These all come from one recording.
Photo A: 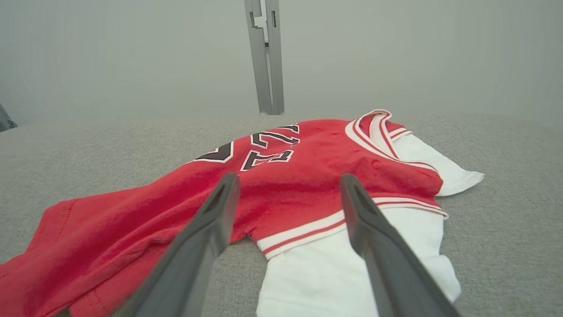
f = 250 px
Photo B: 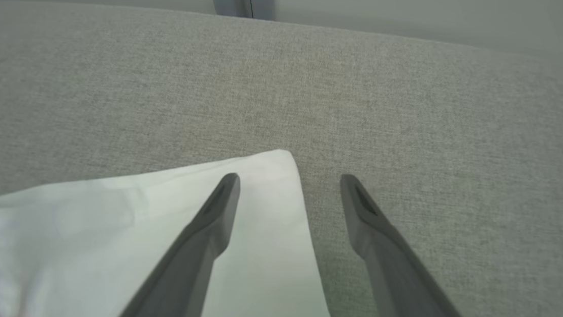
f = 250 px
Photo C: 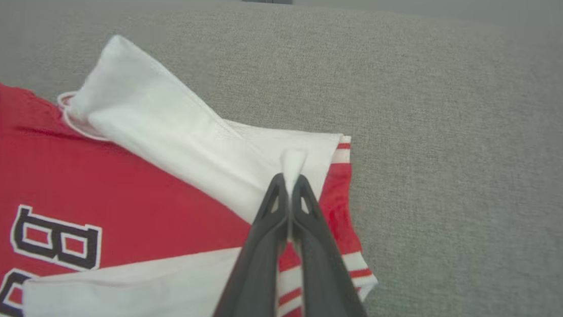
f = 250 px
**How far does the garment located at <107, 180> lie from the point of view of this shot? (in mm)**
155 mm

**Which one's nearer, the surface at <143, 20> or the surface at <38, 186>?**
the surface at <38, 186>

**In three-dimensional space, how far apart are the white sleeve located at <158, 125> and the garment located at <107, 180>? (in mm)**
56 mm

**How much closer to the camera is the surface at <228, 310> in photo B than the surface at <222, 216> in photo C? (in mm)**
26 mm

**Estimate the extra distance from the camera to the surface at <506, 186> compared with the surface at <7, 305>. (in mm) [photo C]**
30 mm

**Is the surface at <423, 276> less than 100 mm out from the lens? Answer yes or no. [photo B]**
yes

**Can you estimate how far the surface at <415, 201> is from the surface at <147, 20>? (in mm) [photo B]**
221 mm

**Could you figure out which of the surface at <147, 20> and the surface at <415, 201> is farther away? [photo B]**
the surface at <147, 20>

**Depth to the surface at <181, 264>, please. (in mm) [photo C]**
133 mm

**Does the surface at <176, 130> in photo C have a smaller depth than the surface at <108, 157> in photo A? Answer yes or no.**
yes

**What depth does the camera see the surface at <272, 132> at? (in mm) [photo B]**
150 mm

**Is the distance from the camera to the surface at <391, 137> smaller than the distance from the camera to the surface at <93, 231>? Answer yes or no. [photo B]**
no

